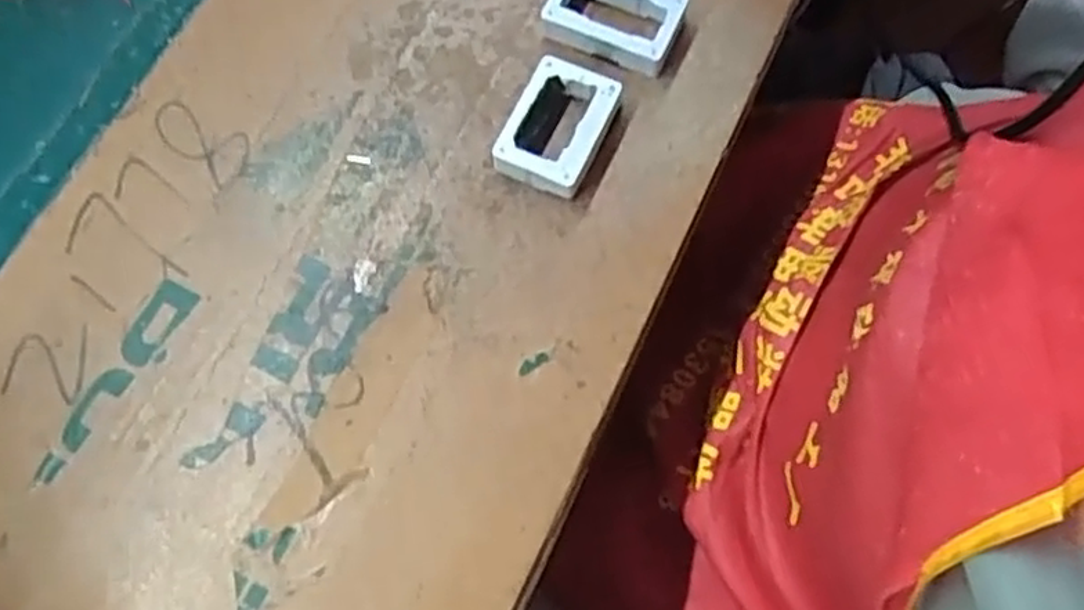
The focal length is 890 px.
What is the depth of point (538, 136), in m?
0.393
